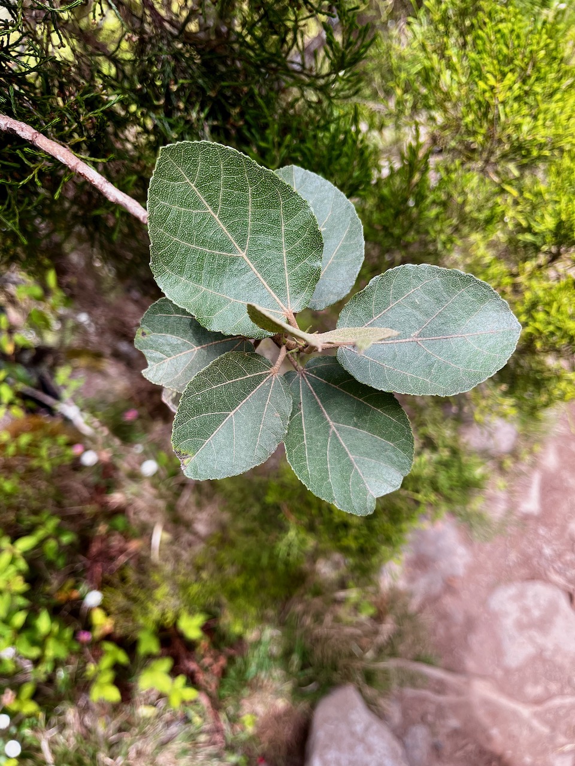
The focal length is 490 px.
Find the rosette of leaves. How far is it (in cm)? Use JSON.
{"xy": [262, 292], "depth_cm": 20.0}
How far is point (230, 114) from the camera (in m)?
0.29
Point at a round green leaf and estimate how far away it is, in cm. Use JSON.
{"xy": [229, 237], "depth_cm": 19.0}
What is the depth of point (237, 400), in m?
0.20
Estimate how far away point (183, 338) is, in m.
0.23
